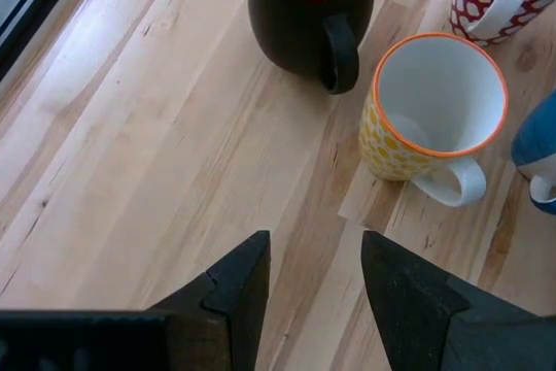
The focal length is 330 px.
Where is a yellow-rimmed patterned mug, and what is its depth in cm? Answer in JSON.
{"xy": [436, 107], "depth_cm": 27.2}
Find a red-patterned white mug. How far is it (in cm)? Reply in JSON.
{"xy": [486, 20], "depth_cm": 26.1}
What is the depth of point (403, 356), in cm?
7.9
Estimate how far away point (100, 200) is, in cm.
30.6
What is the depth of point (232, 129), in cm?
31.9
